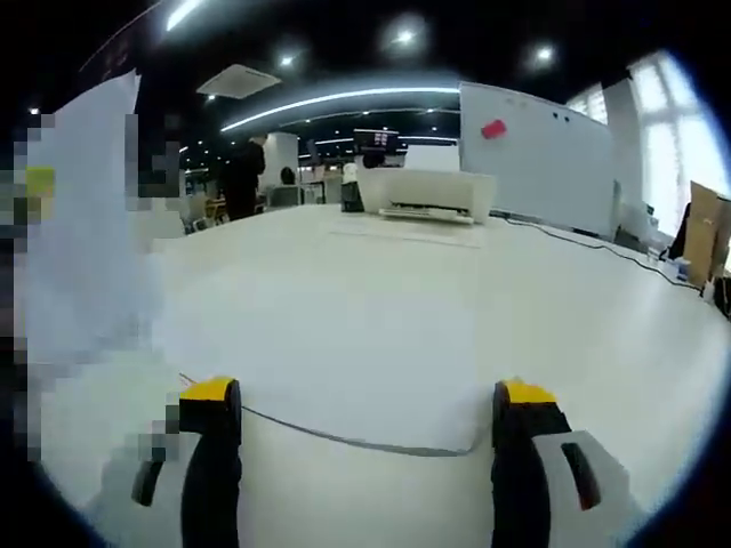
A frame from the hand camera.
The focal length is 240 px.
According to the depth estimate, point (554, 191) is 77.2cm from the camera.
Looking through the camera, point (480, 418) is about 9.7cm away.
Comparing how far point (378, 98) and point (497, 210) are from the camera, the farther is point (378, 98).
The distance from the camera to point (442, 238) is 45.8cm.
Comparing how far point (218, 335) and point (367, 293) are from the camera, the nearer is point (218, 335).
